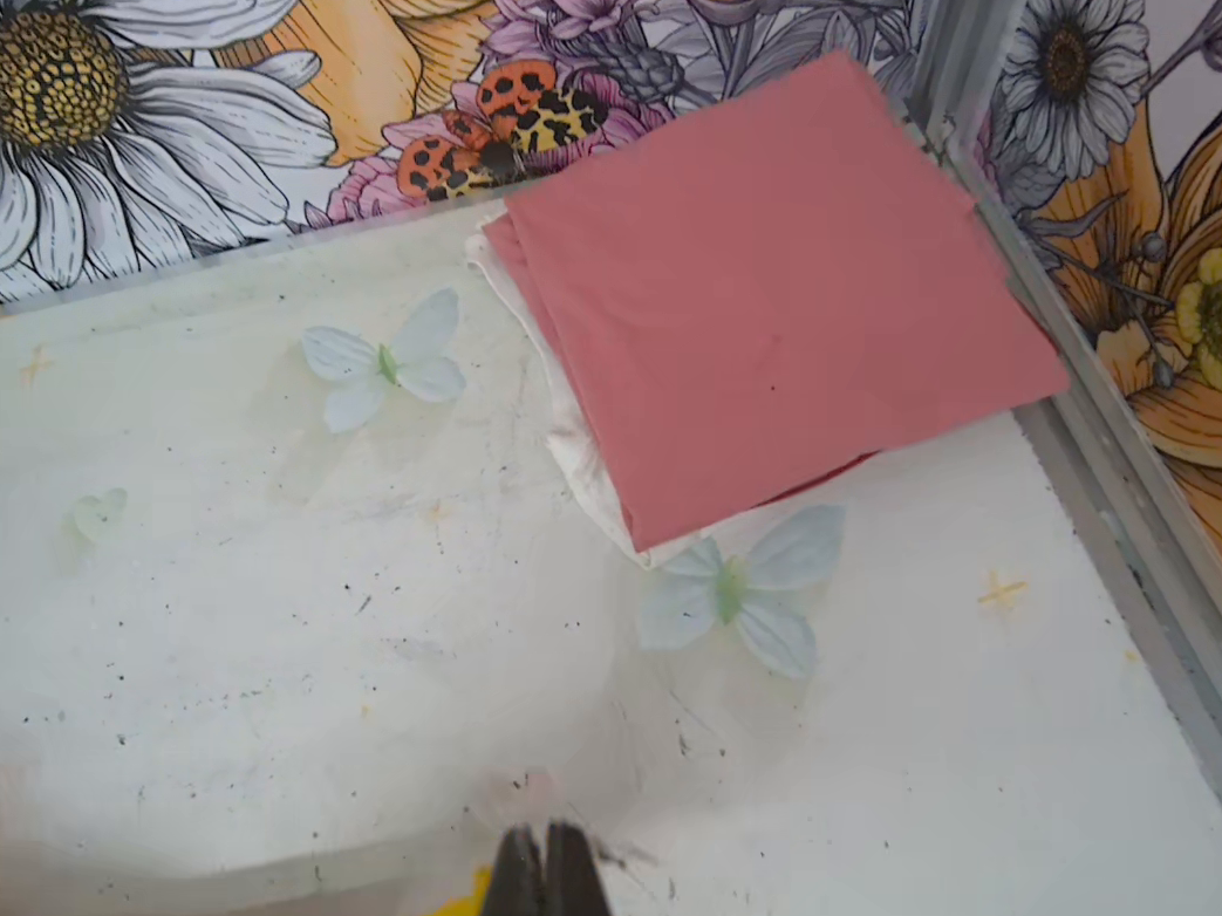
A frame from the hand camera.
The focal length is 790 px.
> What's the cloth @ 756,271's width?
about 23.3 cm
> What's the camera's distance to the cloth @ 756,271?
about 41.9 cm
